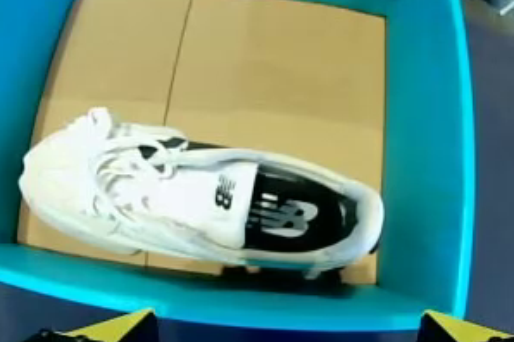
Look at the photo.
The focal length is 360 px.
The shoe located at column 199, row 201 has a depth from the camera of 22 centimeters.
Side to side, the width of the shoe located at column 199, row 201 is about 7 centimeters.
